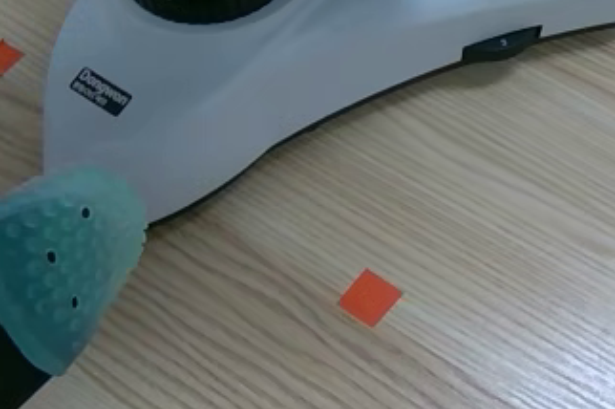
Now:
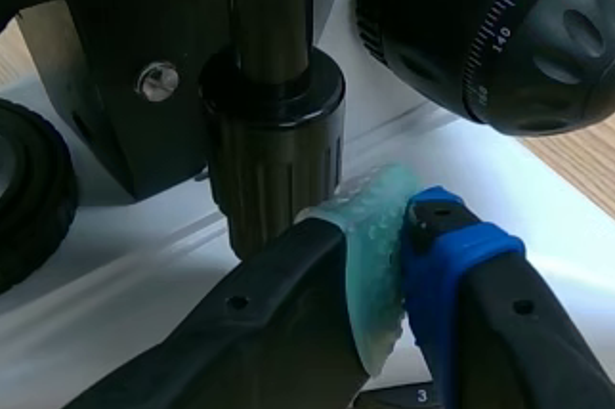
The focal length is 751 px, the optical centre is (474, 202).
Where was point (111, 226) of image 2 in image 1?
out of view
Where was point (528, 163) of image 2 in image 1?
out of view
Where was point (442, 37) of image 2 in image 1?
out of view
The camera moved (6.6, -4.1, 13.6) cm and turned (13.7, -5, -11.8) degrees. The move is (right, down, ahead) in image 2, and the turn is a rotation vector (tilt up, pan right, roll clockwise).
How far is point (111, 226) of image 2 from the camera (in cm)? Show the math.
Match in image 1: out of view, so can't triangulate
Depth by eye ≈ 18.4 cm
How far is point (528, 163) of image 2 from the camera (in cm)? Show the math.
Match in image 1: out of view, so can't triangulate
Depth by eye ≈ 24.8 cm
